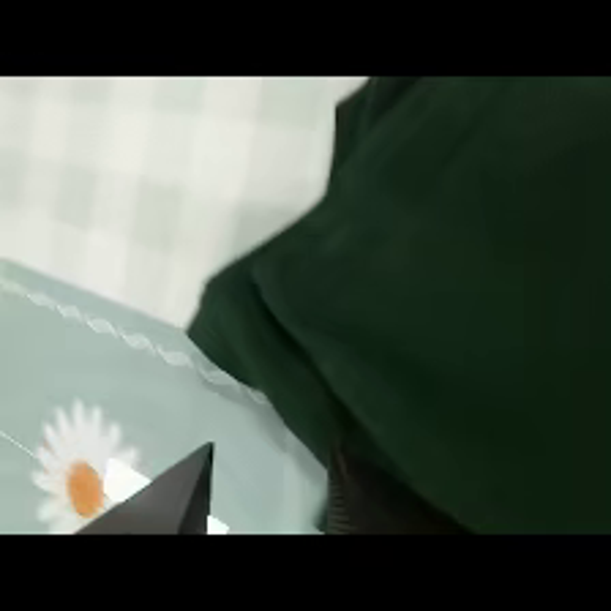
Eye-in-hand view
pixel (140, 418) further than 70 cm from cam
No.
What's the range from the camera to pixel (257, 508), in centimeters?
33.6 cm or so.
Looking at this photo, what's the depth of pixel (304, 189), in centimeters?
30.6 cm, roughly.
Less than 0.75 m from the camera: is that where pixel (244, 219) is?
Yes.
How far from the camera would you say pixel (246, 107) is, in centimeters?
32.4 cm, roughly.
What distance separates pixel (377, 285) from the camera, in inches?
Around 11.0 in.
